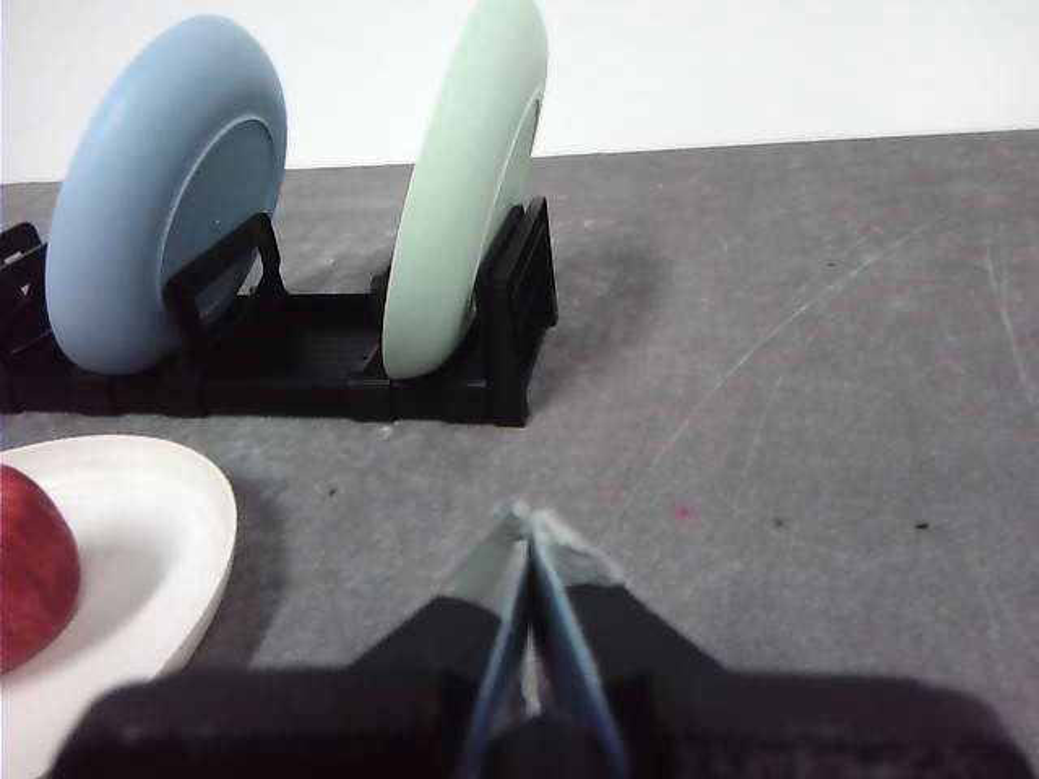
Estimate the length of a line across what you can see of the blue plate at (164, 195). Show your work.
Actual size ≈ 17.9 cm
Edge pixels: (57, 343), (262, 49)
Size in the image = √((262 - 57)² + (343 - 49)²) = 358 px
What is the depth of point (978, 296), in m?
0.424
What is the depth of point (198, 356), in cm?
39.4
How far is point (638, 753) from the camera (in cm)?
6.3
